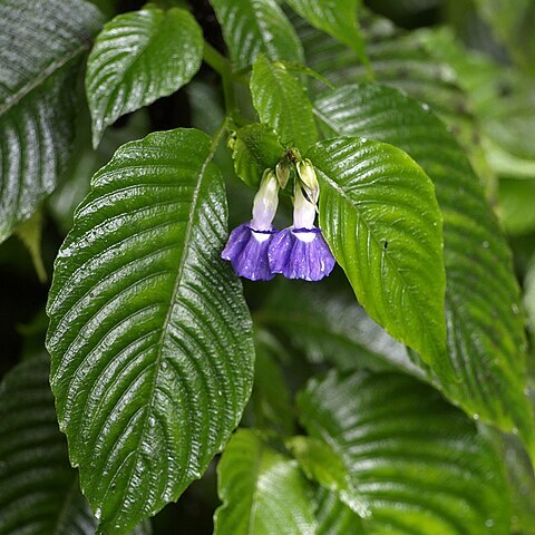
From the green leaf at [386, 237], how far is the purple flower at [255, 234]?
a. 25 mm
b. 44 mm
b
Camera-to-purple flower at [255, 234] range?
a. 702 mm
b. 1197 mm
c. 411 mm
c
